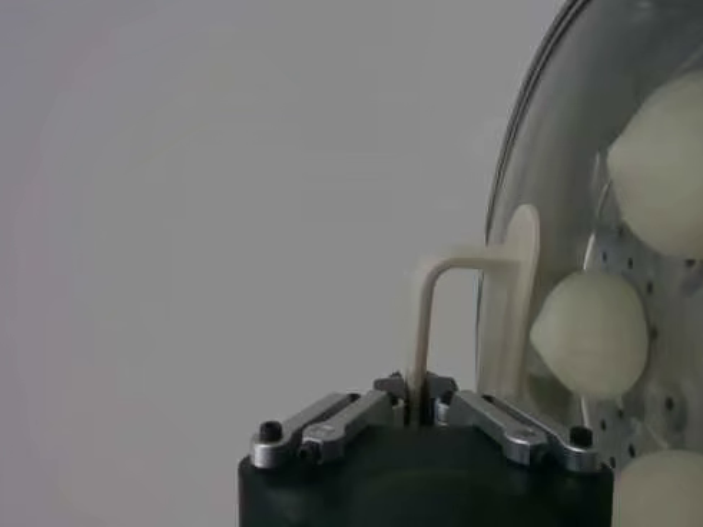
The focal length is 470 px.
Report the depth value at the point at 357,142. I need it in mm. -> Approx. 476 millimeters.
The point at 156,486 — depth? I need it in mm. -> Approx. 532 millimeters.
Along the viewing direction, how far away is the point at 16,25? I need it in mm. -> Approx. 463 millimeters.
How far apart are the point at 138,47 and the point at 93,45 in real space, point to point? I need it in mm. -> Approx. 40 millimeters.
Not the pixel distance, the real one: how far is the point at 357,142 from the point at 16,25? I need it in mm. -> Approx. 330 millimeters.
